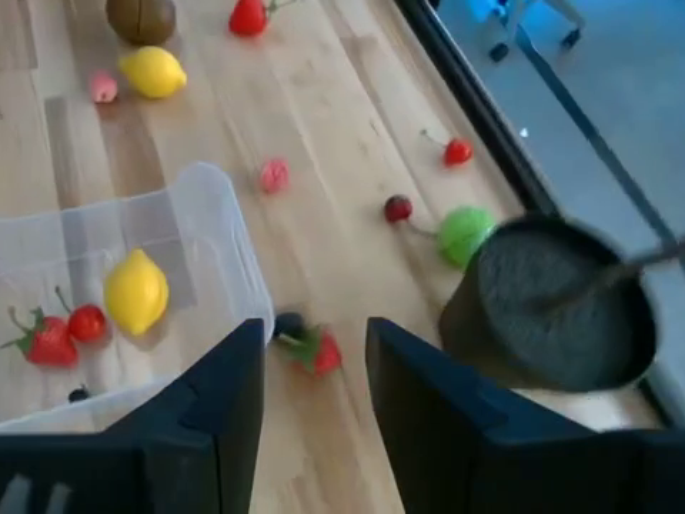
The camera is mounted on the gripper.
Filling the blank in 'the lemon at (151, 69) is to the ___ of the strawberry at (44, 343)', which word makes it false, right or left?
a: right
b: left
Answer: b
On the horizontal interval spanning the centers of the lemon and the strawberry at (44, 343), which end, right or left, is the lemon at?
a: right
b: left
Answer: a
